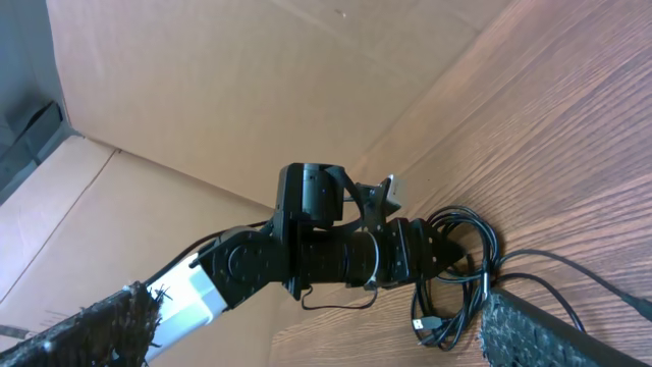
**Do you think point (210,165) or point (619,163) is closer to the camera?**
point (619,163)

**Point (449,179) — depth? Give it in centimetres. Roughly is fine. Leave out the unit.**
51

**What is the distance between the camera and point (246,339)? Give it in centimetres. Roughly is fine. Leave out the unit.**
97

**Okay, how far behind point (545,38) does point (168,57) sit? Give it in centimetres. Roughly is fine. Leave out the unit.**
29

**Quick one: depth of point (17,299)? Give it in centimetres. Roughly is fine. Leave out the unit.**
84

**What's the as-the-crow-flies distance from point (168,57) to point (619,163)? Give it in centimetres. Roughly is fine. Leave out the unit.**
79

